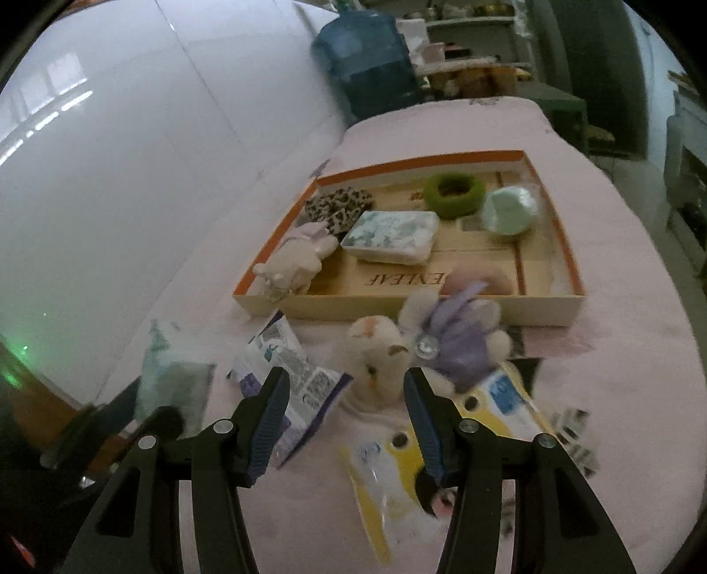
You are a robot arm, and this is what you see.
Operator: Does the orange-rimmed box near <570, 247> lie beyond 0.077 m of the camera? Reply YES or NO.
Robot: YES.
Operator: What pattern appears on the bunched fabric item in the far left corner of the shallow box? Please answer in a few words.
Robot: A leopard-like spotted print
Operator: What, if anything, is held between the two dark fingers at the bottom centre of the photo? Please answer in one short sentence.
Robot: Nothing is held between the two fingers.
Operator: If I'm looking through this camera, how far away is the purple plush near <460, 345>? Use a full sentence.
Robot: From the lens, the purple plush near <460, 345> is about 0.139 m away.
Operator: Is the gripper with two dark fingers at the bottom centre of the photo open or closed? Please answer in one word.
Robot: Open
